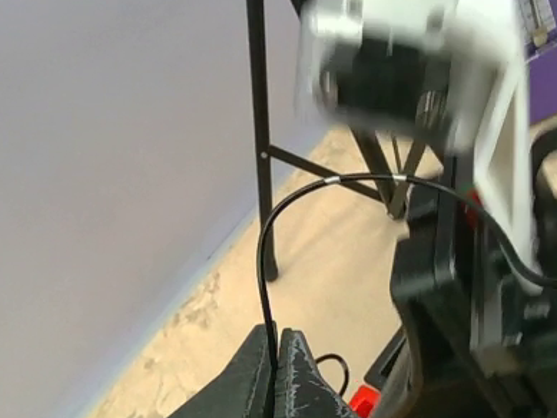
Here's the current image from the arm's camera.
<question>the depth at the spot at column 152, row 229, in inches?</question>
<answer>24.8 in</answer>
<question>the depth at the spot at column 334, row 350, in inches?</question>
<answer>19.6 in</answer>
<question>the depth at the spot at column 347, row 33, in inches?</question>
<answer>4.0 in</answer>
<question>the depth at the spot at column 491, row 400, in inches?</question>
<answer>5.3 in</answer>
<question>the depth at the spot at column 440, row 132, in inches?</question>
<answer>4.3 in</answer>
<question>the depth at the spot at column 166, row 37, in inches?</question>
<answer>23.5 in</answer>
